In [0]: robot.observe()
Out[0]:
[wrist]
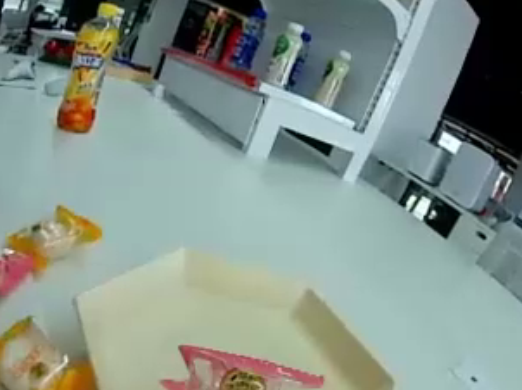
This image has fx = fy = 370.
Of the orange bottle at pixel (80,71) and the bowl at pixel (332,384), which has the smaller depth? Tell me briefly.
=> The bowl, it seems.
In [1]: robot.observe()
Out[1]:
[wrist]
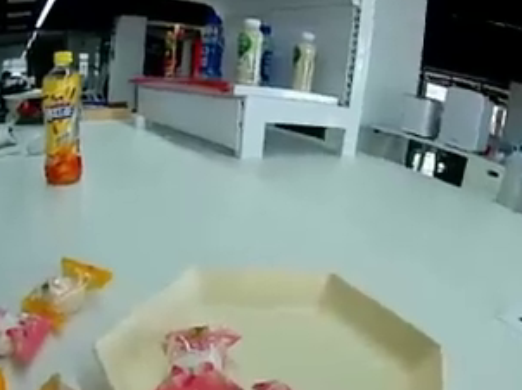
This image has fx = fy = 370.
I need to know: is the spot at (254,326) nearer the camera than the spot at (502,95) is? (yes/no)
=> yes
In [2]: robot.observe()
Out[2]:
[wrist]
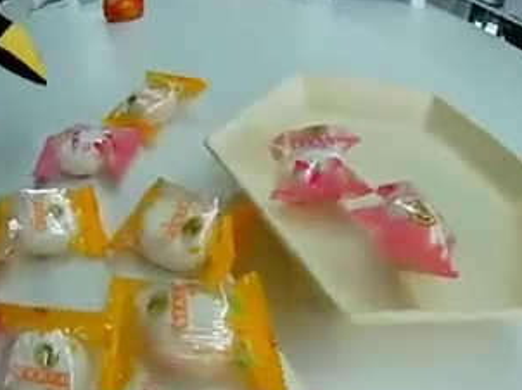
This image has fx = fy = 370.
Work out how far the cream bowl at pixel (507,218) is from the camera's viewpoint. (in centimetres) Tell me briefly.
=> That's 20.0 centimeters.
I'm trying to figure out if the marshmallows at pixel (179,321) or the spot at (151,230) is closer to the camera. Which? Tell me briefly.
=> Should be the marshmallows at pixel (179,321).
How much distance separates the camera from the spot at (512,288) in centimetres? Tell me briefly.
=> 15.6 centimeters, roughly.
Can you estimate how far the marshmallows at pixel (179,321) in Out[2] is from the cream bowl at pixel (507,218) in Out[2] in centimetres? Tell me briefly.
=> Just about 21.0 centimeters.
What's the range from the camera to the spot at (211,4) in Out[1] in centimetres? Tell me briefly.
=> It's about 124.1 centimeters away.
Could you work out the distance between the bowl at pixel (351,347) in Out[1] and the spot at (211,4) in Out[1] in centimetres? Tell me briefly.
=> About 132.6 centimeters.
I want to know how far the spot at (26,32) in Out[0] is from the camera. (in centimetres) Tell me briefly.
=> 410.6 centimeters or so.
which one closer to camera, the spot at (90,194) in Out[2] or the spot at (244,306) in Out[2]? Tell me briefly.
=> The closer one is the spot at (244,306) in Out[2].
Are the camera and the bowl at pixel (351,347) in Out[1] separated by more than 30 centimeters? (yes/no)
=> no
